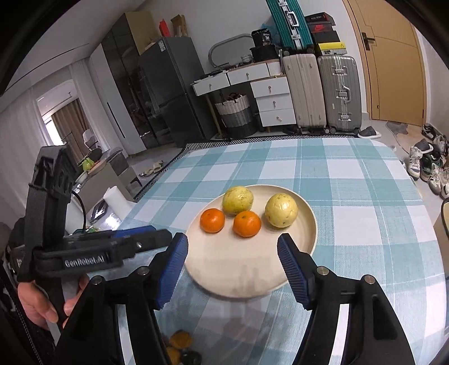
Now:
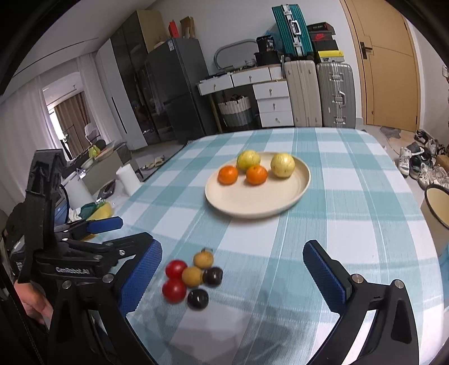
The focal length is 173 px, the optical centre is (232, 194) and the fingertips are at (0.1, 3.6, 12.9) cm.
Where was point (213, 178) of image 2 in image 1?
[195, 223]
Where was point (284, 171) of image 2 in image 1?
[283, 222]
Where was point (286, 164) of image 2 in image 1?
[285, 215]
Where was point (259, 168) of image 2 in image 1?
[250, 217]
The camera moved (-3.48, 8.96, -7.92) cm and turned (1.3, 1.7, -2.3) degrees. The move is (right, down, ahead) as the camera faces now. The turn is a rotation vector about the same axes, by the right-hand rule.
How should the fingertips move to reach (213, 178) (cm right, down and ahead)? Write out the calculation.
Match in image 1: (195, 223)
Lens distortion: small
Corrected for the turn = (195, 223) rotated by (-1.3, -1.7, 2.3) degrees = (188, 226)
Shift in y = 226 - 178 = 48 px
Pixels from centre = 226 - 194 = 32 px
Depth = (focal length * move down - pixels from centre * move ahead) / shift = (173 * 8.96 - 32 * (-7.92)) / 48 = (1550.08 - (-253.44)) / 48 = 1803.52 / 48 = 37.6 cm
Right of the camera = (x - centre x) * depth / focal length = (213 - 232) * 37.6 / 173 = -4.1 cm
Down from the camera = (y - centre y) * depth / focal length = (178 - 194) * 37.6 / 173 = -3.5 cm
From the fingertips = (right, down, depth) - fingertips = (-4.1, -3.5, 37.6) - (0.1, 3.6, 12.9) = (-4.2, -7.1, 24.7) cm
Between the fingers? no
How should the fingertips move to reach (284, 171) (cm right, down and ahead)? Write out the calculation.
Match in image 1: (283, 222)
Lens distortion: small
Corrected for the turn = (283, 222) rotated by (-1.3, -1.7, 2.3) degrees = (276, 228)
Shift in y = 228 - 171 = 57 px
Pixels from centre = 228 - 194 = 34 px
Depth = (focal length * move down - pixels from centre * move ahead) / shift = (173 * 8.96 - 34 * (-7.92)) / 57 = (1550.08 - (-269.28)) / 57 = 1819.36 / 57 = 31.9 cm
Right of the camera: about 10.1 cm
Down from the camera: about -4.4 cm
From the fingertips = (right, down, depth) - fingertips = (10.1, -4.4, 31.9) - (0.1, 3.6, 12.9) = (10.0, -8.0, 19.0) cm
Between the fingers? no
